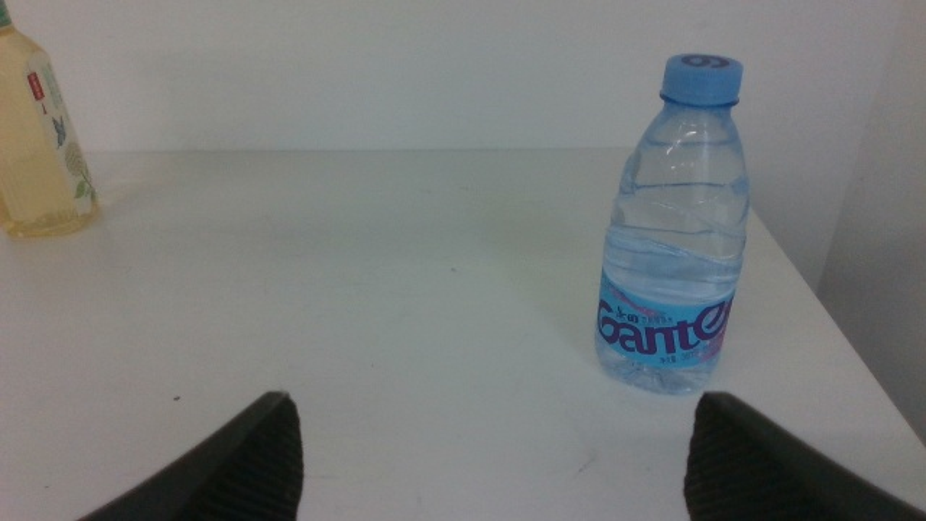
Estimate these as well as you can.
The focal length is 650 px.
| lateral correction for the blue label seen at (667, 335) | 9 centimeters right. |
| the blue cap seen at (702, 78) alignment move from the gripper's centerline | 9 centimeters right and 5 centimeters up. |
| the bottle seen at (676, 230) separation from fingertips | 20 centimeters. |
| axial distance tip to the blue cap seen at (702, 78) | 17 centimeters. |
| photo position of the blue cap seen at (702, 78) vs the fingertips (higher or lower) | Higher. |
